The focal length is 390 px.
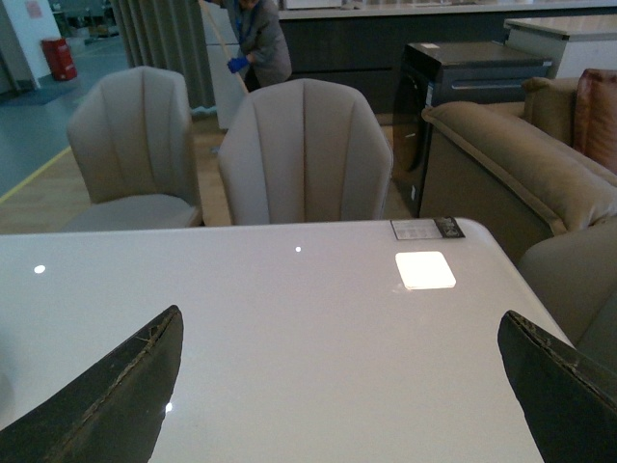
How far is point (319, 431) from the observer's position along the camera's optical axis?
44.8 centimetres

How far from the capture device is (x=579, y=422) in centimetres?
7.4

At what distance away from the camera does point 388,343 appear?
0.556 m

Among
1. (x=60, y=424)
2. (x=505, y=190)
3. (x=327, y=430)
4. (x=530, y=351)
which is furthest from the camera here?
(x=505, y=190)

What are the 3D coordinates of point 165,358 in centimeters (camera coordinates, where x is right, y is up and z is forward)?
(-3.3, -2.8, 8.8)

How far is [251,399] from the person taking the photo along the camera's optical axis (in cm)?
48.3

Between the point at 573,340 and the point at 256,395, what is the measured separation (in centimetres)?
54.6

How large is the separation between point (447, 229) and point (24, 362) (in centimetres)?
76.7

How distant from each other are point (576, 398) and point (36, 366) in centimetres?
64.0

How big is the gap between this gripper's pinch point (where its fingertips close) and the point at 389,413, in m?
0.423

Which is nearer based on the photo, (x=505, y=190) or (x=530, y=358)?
(x=530, y=358)

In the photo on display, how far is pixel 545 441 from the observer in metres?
0.083

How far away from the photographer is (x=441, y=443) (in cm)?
43.4

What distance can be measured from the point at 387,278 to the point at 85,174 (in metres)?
1.235

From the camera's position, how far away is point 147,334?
85mm

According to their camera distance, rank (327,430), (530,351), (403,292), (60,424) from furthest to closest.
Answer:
(403,292) → (327,430) → (530,351) → (60,424)

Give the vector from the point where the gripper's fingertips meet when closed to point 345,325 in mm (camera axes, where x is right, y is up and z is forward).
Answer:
(48, -114, 487)

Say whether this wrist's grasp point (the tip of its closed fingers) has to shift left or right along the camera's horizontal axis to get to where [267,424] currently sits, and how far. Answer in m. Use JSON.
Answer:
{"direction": "left", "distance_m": 0.057}

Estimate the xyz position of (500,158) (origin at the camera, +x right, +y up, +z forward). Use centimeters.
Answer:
(64.3, 26.0, 127.8)

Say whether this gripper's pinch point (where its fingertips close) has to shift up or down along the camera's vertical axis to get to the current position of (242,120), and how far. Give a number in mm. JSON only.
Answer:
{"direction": "up", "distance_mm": 324}

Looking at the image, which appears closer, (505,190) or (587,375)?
(587,375)

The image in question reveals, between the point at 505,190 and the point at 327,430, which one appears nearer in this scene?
the point at 327,430

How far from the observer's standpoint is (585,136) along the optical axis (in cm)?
139.9

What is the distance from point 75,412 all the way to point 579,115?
5.803ft

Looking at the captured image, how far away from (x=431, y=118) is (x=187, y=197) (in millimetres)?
1151

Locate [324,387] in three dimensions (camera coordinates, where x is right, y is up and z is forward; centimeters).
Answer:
(2.0, -19.6, 49.7)

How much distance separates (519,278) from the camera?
66.9cm
